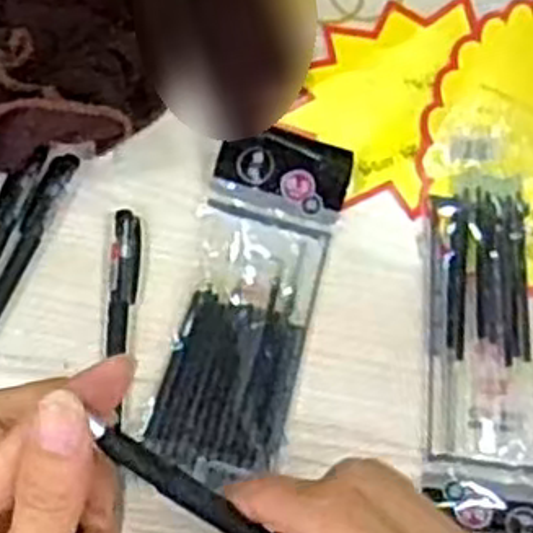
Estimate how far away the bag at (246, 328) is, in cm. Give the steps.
Edge pixels: (294, 132), (202, 478)
Actual span ≈ 16.5 cm
Apparent span = sqrt((294 - 202)^2 + (478 - 132)^2) = 358 px
Focal length ≈ 1040 px
Distance from the camera = focal length * actual span / apparent span = 1040 * 16.5 / 358 = 47.9 cm
